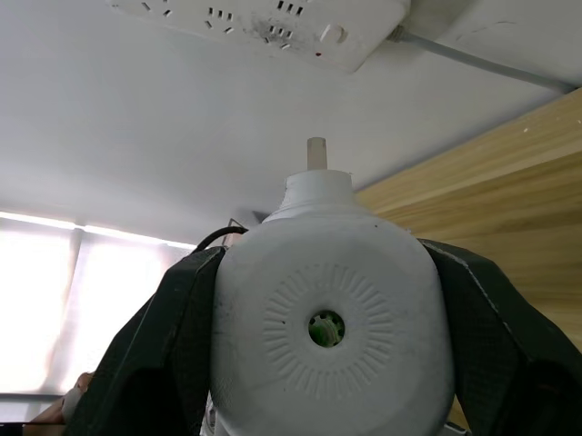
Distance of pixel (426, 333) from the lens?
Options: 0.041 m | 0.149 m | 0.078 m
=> 0.078 m
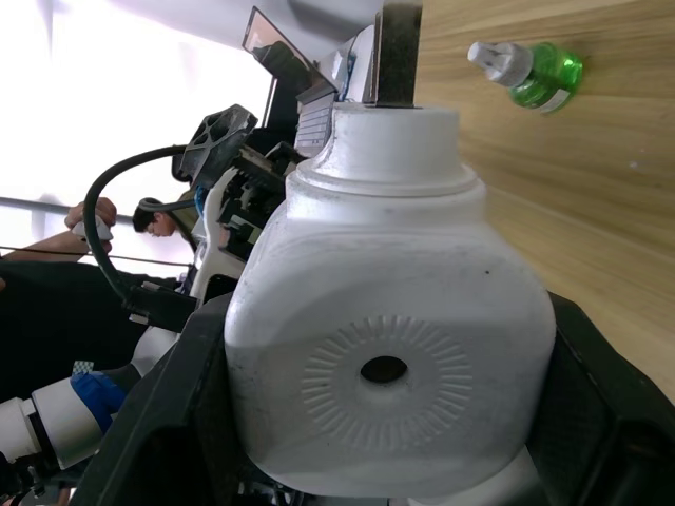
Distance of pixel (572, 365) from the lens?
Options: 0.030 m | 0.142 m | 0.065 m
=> 0.065 m
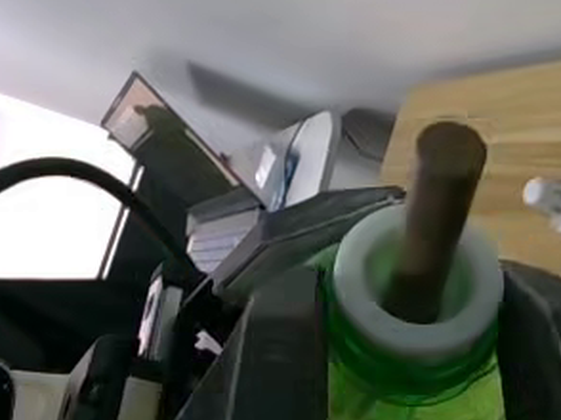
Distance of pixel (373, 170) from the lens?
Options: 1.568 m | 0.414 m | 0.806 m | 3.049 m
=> 0.806 m
